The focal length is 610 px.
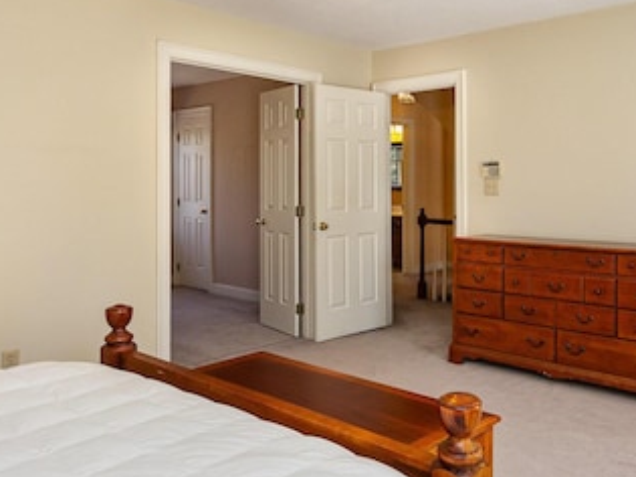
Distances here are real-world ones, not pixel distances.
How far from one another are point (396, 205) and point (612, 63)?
4.84 meters

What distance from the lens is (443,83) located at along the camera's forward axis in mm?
4760

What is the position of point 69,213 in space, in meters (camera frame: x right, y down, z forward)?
(-1.39, -0.16, 3.70)

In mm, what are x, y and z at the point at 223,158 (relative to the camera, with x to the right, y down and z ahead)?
(-1057, -933, 7175)

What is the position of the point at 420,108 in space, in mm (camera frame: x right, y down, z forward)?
(1350, -1696, 7753)

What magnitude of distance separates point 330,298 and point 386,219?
0.89 m

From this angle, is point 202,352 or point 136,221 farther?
point 202,352

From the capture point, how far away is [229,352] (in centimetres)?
471

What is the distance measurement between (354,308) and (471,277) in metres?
1.32

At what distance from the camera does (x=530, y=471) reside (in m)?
2.63

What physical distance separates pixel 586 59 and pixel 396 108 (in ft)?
12.3

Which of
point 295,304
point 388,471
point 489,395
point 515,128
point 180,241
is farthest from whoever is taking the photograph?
point 180,241

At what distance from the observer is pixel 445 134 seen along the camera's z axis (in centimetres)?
788

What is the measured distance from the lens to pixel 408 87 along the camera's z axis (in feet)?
16.4

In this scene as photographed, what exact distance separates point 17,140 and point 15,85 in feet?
0.95

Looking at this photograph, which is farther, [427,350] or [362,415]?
[427,350]

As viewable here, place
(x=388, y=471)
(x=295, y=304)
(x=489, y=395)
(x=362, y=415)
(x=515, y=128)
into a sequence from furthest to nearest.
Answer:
(x=295, y=304)
(x=515, y=128)
(x=489, y=395)
(x=362, y=415)
(x=388, y=471)

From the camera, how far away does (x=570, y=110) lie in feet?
13.2

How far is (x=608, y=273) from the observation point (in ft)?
11.2

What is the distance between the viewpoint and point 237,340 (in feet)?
16.6

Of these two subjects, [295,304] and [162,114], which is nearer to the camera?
[162,114]

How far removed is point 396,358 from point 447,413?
121 inches

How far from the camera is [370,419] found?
6.25 feet
